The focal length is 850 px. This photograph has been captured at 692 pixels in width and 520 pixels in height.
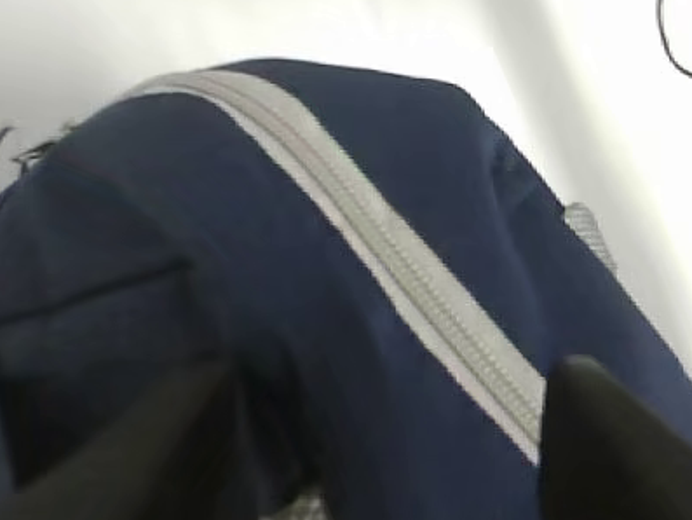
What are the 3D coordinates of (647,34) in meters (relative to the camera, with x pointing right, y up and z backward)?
(0.205, 0.153, -0.570)

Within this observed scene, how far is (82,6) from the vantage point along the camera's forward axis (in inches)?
14.05

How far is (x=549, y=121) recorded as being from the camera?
1.628ft

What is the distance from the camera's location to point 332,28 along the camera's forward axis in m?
0.424

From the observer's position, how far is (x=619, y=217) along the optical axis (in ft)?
1.683

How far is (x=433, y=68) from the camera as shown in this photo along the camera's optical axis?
0.455 m

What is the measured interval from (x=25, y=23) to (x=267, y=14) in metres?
0.112

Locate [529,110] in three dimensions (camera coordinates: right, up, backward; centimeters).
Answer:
(10.6, 8.6, -48.8)

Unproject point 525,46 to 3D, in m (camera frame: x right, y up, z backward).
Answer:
(0.106, 0.126, -0.498)

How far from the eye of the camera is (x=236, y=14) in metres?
0.396

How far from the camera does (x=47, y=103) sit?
341 millimetres

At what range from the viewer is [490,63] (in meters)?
0.480

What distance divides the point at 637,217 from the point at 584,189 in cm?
4.6

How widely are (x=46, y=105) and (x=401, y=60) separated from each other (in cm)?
18.5

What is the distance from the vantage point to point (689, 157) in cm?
56.5
